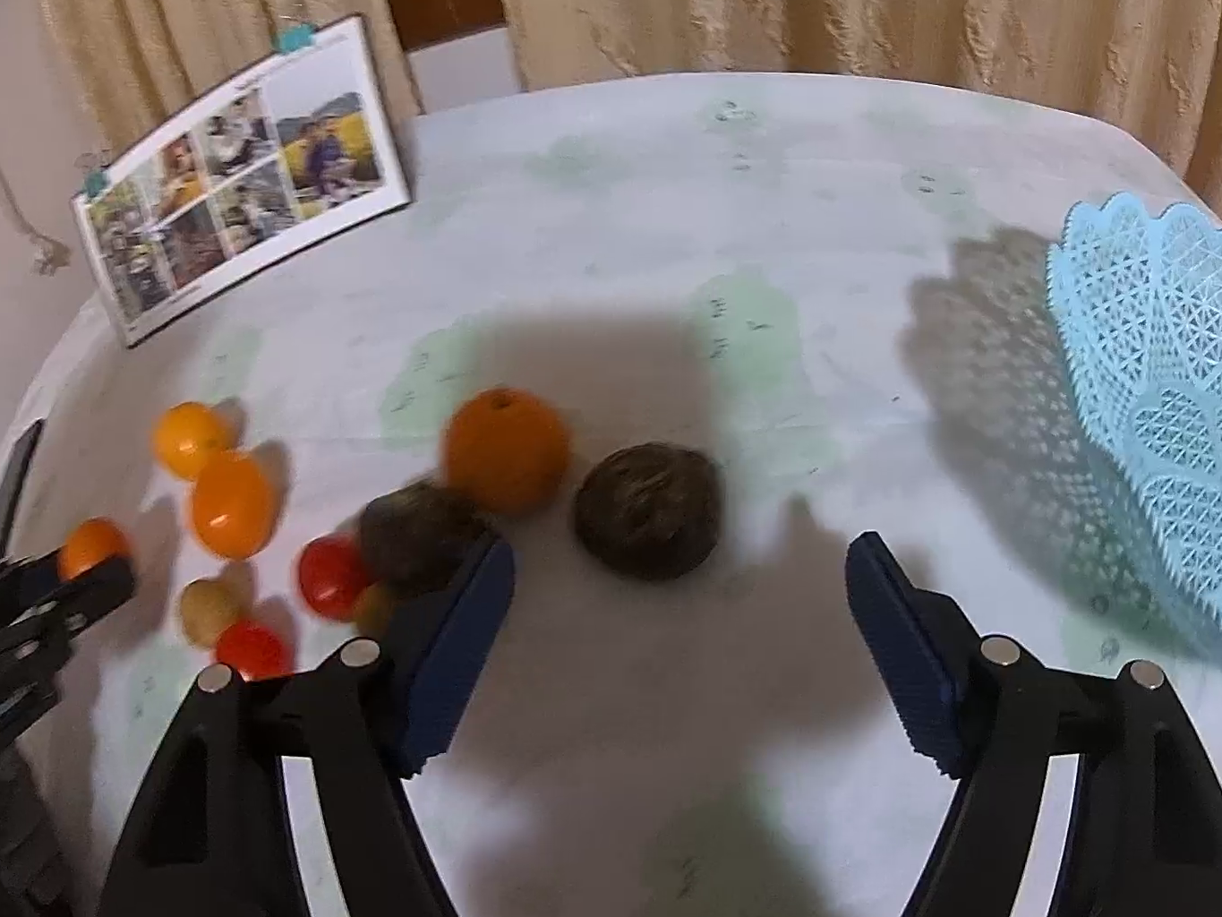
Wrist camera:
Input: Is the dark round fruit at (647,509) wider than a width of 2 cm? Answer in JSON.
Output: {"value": true}
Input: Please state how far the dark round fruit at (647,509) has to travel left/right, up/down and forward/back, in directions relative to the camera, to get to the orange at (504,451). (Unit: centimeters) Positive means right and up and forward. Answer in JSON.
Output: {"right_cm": -3.9, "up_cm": 1.4, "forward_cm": 0.8}
